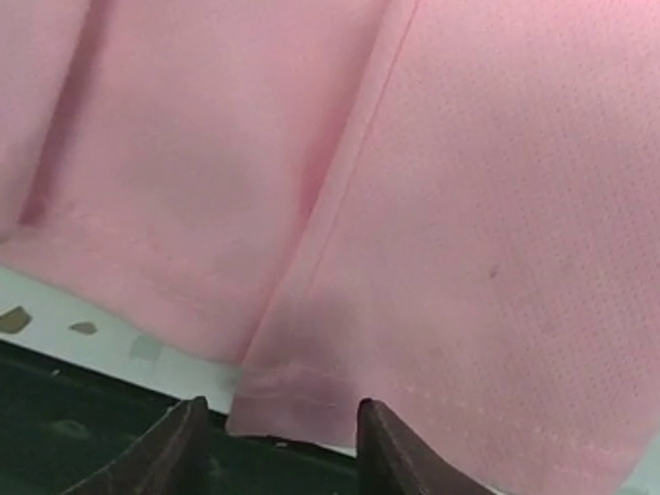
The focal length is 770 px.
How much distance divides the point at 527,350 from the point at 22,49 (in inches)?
4.25

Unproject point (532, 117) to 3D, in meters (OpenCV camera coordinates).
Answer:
(0.036, -0.023, 0.140)

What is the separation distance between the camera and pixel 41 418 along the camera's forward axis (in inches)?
6.29

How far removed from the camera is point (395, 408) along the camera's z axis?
160 millimetres

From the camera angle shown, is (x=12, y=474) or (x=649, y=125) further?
(x=12, y=474)

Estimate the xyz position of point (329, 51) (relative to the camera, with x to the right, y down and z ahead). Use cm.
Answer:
(0.0, -3.3, 13.5)

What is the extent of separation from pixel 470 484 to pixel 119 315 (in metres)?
0.081

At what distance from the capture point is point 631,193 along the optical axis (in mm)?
145

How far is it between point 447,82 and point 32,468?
0.394ft

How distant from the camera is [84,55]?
131mm

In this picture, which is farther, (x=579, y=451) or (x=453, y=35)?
(x=579, y=451)

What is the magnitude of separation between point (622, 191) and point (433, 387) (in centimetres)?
5.2

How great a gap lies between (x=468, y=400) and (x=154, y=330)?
6.7 centimetres

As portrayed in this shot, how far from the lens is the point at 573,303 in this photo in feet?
0.497

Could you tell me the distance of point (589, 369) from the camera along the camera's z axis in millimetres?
156

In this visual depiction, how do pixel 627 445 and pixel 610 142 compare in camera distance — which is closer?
pixel 610 142

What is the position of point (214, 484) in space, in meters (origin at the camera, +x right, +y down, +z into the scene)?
(-0.027, 0.055, 0.171)

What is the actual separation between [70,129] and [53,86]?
1.1cm

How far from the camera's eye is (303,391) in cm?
15.8

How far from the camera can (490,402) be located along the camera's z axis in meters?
0.159

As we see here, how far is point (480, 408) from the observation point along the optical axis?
15.9 cm
